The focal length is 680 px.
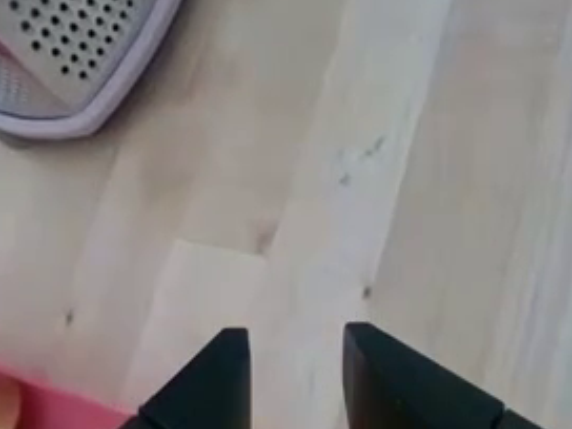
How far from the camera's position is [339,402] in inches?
10.50

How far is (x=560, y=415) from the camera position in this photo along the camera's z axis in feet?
0.795

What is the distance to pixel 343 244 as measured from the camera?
28.8cm

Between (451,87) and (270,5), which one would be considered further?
(270,5)

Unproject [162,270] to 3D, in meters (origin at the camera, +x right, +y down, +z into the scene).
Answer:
(-0.057, 0.026, 0.310)

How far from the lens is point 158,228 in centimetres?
31.9

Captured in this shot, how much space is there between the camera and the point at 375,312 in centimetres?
27.4

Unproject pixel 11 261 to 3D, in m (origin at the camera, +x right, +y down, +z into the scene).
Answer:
(-0.142, 0.024, 0.339)

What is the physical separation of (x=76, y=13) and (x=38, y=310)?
0.142 metres

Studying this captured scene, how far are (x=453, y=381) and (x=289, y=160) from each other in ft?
0.755

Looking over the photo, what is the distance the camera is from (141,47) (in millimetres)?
328

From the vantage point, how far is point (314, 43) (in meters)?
0.328

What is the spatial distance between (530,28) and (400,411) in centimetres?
25.4

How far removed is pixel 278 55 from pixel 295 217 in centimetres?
8.5

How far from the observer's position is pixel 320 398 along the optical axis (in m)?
0.269

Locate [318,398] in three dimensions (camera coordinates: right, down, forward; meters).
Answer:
(0.012, 0.073, 0.270)

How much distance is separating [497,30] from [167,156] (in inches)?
6.27

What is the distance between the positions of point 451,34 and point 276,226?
113 mm

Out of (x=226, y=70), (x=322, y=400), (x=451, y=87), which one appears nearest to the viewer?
(x=322, y=400)

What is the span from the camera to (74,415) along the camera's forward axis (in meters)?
0.294

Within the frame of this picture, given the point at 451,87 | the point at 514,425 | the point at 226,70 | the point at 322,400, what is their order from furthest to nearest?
1. the point at 226,70
2. the point at 451,87
3. the point at 322,400
4. the point at 514,425
